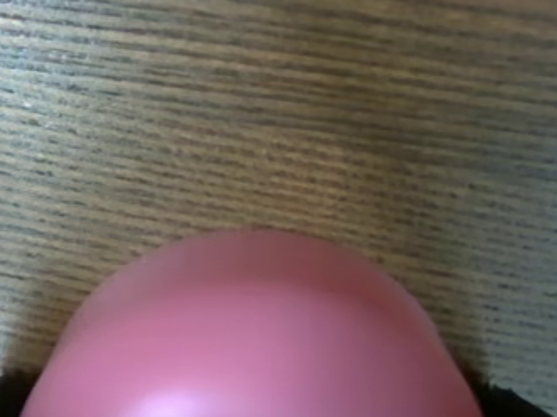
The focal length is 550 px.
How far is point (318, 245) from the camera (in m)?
0.09
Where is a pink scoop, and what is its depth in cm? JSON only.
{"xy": [250, 397], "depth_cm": 6.6}
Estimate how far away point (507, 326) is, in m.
0.10
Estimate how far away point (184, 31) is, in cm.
8.3
